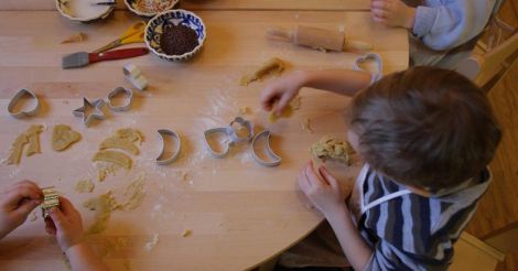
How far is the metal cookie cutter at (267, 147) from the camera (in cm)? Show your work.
Edges: (257, 133), (272, 167)
Physical size parallel to the image plane ≈ 7.4 cm
Size in the image = √((272 - 257)² + (167 - 133)²) = 37 px
Focal length ≈ 430 px
Depth = focal length · physical size / size in the image = 430 · 7.4 / 37 = 86.0 cm
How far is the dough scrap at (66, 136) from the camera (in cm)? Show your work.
Edges: (51, 137), (81, 137)
Physical size parallel to the image plane ≈ 6.2 cm
Size in the image = 81 - 51 = 30 px
Depth = focal length · physical size / size in the image = 430 · 6.2 / 30 = 88.9 cm
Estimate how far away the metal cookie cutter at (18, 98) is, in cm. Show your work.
Edges: (7, 104), (40, 104)
Physical size parallel to the image plane ≈ 6.9 cm
Size in the image = 40 - 7 = 33 px
Depth = focal length · physical size / size in the image = 430 · 6.9 / 33 = 89.9 cm
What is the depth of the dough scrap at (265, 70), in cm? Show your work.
Edges: (239, 81), (286, 64)
Physical size parallel to the image plane ≈ 11.4 cm
Size in the image = √((286 - 239)² + (81 - 64)²) = 50 px
Depth = focal length · physical size / size in the image = 430 · 11.4 / 50 = 98.0 cm
